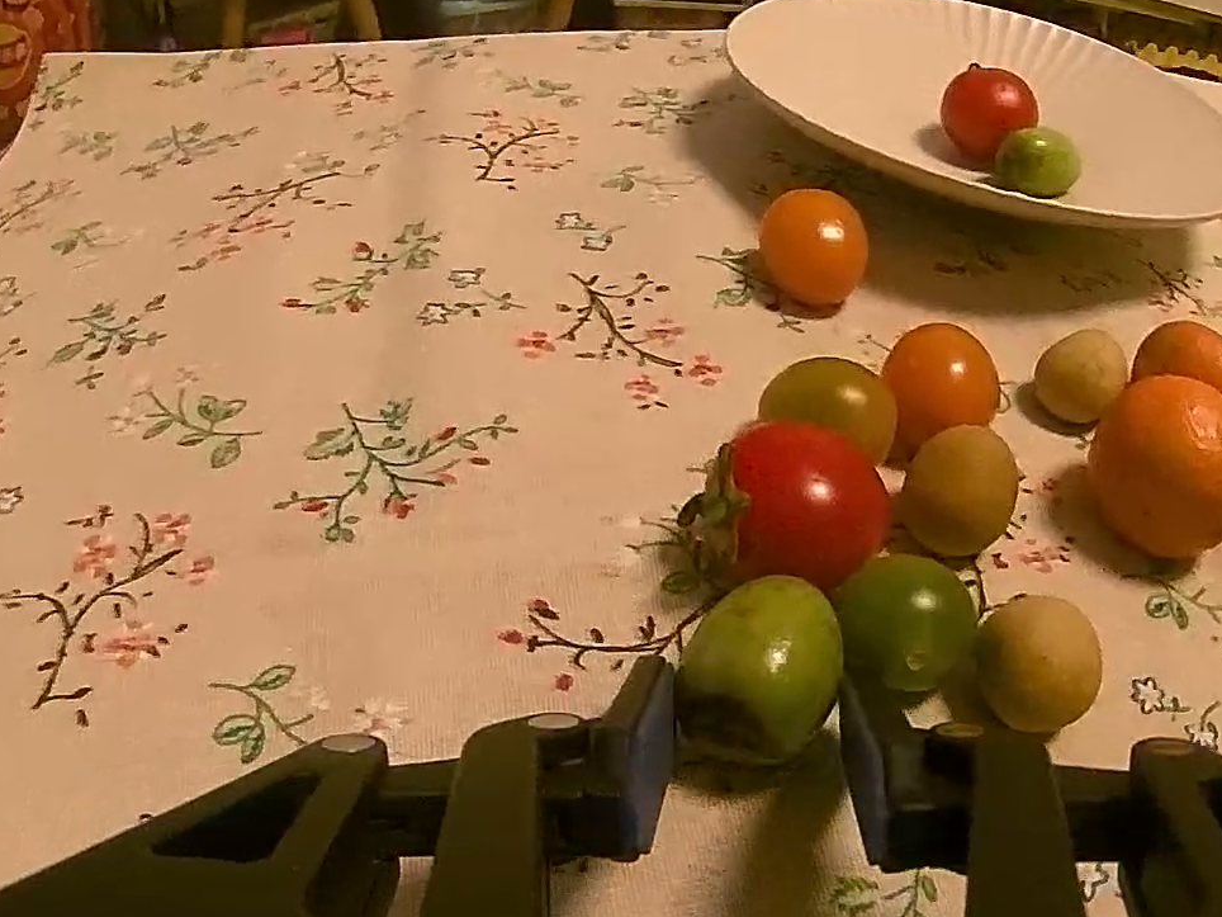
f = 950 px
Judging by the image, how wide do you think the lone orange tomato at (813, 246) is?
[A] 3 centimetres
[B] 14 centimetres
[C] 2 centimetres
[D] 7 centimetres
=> [A]
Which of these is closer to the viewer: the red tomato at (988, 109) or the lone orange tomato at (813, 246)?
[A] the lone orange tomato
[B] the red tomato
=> [A]
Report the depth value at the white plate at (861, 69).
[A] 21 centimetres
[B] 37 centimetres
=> [B]
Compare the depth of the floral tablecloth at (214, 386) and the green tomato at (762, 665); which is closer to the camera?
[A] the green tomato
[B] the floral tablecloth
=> [A]
